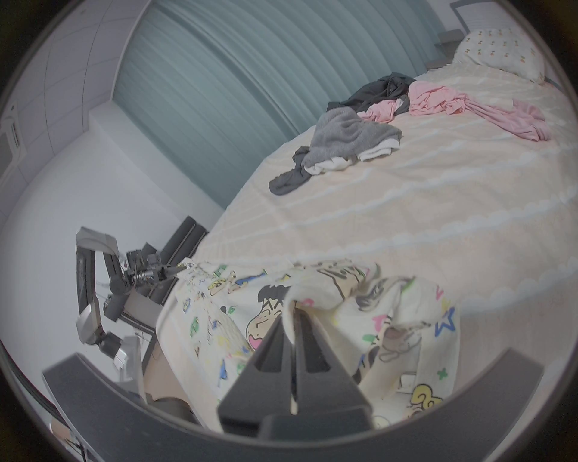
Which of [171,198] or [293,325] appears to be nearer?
[293,325]

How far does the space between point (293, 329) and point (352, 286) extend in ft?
0.21

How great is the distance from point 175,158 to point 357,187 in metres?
2.45

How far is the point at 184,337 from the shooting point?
0.27 metres

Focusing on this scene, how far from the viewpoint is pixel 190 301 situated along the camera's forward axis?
0.33 meters

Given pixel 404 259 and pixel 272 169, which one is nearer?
pixel 404 259

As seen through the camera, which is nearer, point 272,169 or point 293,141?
point 272,169

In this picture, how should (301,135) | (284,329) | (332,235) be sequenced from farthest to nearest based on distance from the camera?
(301,135) → (332,235) → (284,329)

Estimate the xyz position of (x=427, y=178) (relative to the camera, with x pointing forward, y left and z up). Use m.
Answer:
(0.159, -0.185, 0.070)

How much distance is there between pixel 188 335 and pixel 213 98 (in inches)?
73.31

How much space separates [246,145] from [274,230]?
62.62 inches

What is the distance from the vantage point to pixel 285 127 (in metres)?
1.30

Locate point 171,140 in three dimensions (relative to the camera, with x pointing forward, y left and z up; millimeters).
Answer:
(1550, 1522, 1182)

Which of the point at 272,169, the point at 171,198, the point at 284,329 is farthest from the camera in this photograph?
the point at 171,198

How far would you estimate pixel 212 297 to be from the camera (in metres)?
0.24

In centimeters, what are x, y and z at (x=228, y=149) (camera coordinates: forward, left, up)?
(161.4, 69.9, 94.4)

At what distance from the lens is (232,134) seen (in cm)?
146.3

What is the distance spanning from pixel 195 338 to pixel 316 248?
0.876 ft

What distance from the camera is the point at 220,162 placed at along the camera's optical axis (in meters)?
1.76

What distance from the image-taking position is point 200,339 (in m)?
0.21

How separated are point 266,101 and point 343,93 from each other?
0.67 meters

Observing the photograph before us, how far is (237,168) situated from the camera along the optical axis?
1798 millimetres

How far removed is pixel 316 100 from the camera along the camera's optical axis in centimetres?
104.9
